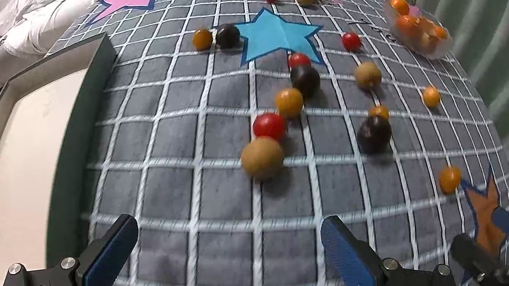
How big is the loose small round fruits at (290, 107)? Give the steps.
Real span ≈ 2.3 cm
Opposite edges: (285, 88), (293, 119)
Apparent span = √((293 - 285)² + (119 - 88)²) = 32 px
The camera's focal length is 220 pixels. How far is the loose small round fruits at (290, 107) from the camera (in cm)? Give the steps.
Distance = focal length × real span / apparent span = 220 × 2.3 / 32 = 15.8 cm
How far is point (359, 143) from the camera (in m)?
0.14
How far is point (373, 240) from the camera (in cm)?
11.5
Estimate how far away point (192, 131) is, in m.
0.16
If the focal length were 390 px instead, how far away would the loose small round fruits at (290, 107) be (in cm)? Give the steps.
Distance = focal length × real span / apparent span = 390 × 2.3 / 32 = 28.0 cm
